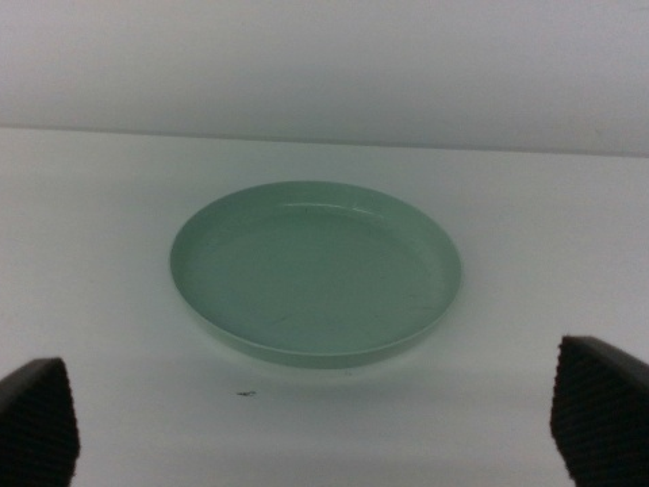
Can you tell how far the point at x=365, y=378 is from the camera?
The camera sees the point at x=365, y=378 at a depth of 34.0 cm.
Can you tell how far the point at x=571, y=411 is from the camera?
The camera sees the point at x=571, y=411 at a depth of 12.3 cm.
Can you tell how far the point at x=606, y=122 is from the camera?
The camera sees the point at x=606, y=122 at a depth of 62.7 cm.
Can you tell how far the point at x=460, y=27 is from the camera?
The camera sees the point at x=460, y=27 at a depth of 57.5 cm.
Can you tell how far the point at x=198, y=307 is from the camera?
The camera sees the point at x=198, y=307 at a depth of 37.2 cm.
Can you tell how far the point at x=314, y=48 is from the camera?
The camera sees the point at x=314, y=48 at a depth of 58.1 cm.
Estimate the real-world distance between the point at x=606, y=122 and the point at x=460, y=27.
The straight-line distance between the point at x=606, y=122 and the point at x=460, y=27 is 18.0 cm.
